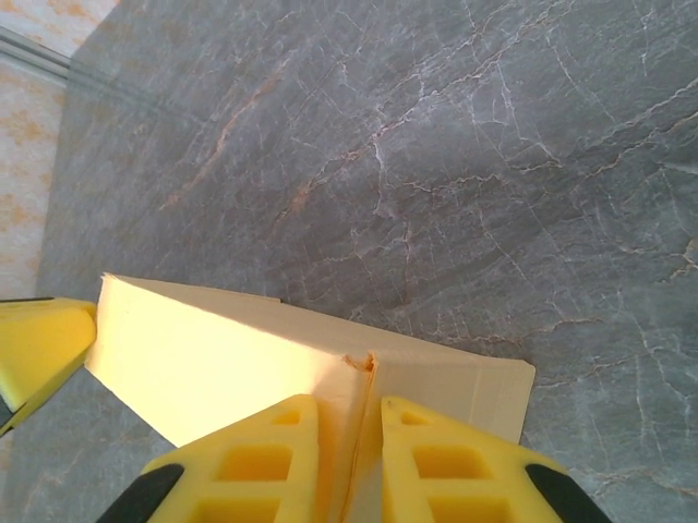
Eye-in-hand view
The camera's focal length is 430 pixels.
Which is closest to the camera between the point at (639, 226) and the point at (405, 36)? The point at (639, 226)
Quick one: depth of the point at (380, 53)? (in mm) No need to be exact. Around 237 millimeters
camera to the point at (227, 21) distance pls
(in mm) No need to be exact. Around 356 millimeters
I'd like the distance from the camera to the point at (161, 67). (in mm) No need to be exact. Around 430 millimeters
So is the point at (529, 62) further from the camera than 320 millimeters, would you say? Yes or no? No
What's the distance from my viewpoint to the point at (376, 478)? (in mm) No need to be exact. Around 90 millimeters
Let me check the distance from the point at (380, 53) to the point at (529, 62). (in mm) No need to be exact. Around 88 millimeters
